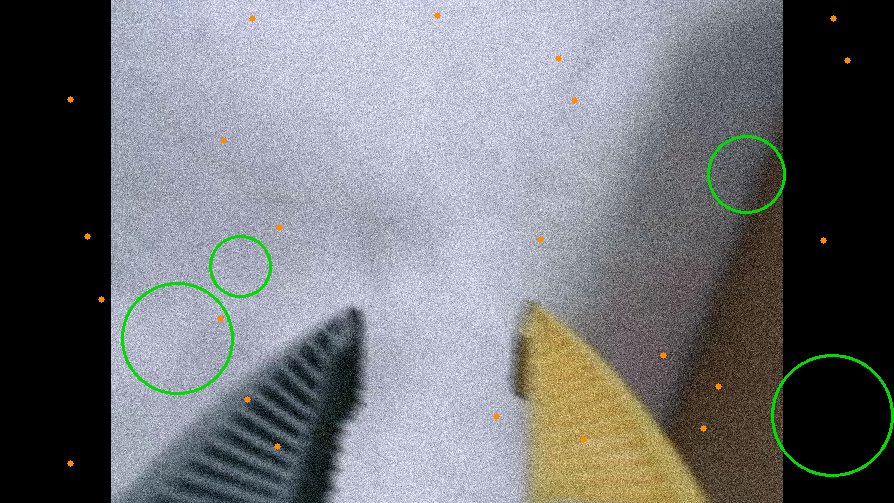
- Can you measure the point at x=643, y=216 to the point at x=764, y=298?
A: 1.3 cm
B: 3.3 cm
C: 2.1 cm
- B: 3.3 cm
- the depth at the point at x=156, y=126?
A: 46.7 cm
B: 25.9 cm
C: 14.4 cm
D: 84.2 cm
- C: 14.4 cm
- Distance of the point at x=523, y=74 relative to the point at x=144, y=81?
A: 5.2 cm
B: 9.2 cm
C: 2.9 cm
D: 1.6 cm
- B: 9.2 cm
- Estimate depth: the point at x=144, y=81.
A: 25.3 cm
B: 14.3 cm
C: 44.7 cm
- B: 14.3 cm
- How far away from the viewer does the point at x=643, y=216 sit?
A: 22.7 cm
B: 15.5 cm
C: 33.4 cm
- B: 15.5 cm
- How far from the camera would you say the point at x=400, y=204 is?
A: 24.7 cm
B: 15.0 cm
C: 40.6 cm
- B: 15.0 cm
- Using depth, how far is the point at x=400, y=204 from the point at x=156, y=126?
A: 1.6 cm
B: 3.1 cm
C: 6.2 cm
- C: 6.2 cm
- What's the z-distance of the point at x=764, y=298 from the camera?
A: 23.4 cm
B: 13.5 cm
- B: 13.5 cm
